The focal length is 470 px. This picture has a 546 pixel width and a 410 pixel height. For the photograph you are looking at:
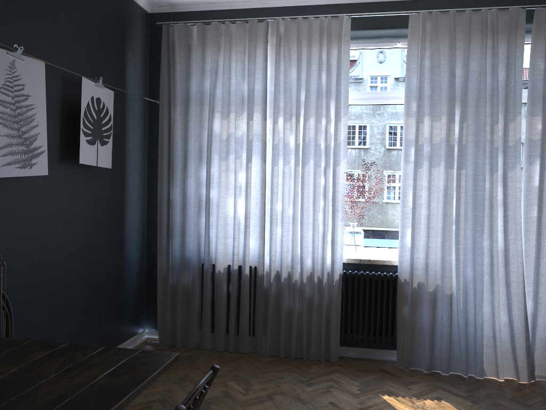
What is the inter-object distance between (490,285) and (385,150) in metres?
1.38

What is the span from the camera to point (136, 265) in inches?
164

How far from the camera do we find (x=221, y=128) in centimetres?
397

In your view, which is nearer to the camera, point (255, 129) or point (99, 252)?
point (99, 252)

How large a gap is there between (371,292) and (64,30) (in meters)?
2.94

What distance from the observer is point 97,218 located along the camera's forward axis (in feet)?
11.6

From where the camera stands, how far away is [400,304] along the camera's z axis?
3.75 meters

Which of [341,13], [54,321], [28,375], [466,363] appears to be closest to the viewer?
[28,375]

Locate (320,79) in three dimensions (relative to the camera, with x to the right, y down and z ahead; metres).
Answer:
(0.38, -1.06, 3.76)

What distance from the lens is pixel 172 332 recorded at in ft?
13.6

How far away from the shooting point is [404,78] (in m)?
4.06

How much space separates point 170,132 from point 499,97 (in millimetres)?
2645

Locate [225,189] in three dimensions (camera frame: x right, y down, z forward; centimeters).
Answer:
(-40, -20, 398)

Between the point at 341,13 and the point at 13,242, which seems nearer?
the point at 13,242

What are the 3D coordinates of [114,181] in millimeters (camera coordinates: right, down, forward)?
(-1256, -249, 3757)

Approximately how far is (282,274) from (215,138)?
4.21ft

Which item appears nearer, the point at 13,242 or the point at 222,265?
the point at 13,242

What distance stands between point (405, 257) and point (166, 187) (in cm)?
208

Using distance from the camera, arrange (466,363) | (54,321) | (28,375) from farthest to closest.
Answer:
(466,363) > (54,321) > (28,375)

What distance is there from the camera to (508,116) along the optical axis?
3.50 m

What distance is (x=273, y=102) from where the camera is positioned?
388cm

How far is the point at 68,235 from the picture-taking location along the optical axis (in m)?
3.19

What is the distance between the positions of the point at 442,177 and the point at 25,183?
2899mm
